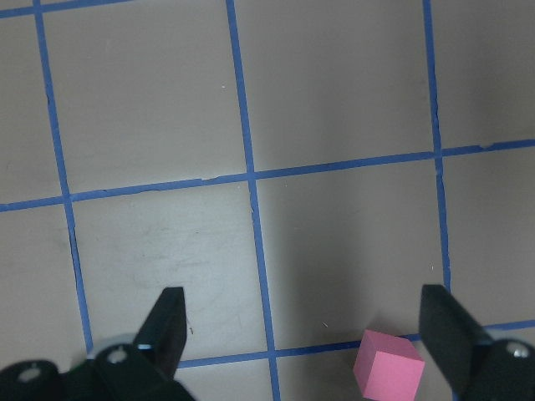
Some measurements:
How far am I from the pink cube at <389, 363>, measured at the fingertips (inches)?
My estimate: 13.9 in.

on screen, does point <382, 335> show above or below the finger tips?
Point <382, 335> appears below the finger tips in the shot.

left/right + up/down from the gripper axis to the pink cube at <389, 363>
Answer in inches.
You'd move 4.6 in right and 8.2 in down.

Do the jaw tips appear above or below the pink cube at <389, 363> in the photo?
The jaw tips appear above the pink cube at <389, 363> in the photo.

